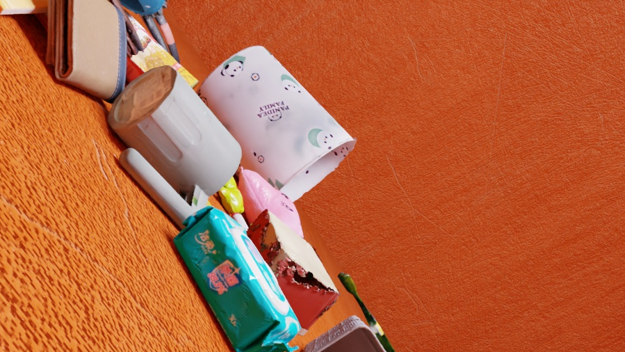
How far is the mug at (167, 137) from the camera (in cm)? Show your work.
Edge pixels: (125, 87), (216, 192)
Physical size parallel to the image plane ≈ 12.7 cm
Size in the image = √((216 − 125)² + (192 − 87)²) = 139 px
Focal length ≈ 640 px
Depth = focal length × physical size / size in the image = 640 × 12.7 / 139 = 58.5 cm
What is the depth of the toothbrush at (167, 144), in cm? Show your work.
Edge pixels: (127, 85), (224, 182)
Physical size parallel to the image plane ≈ 14.6 cm
Size in the image = √((224 − 127)² + (182 − 85)²) = 137 px
Depth = focal length × physical size / size in the image = 640 × 14.6 / 137 = 68.2 cm
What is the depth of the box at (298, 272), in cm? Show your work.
Edge pixels: (263, 210), (319, 317)
Physical size parallel to the image plane ≈ 13.5 cm
Size in the image = √((319 − 263)² + (317 − 210)²) = 121 px
Depth = focal length × physical size / size in the image = 640 × 13.5 / 121 = 71.4 cm
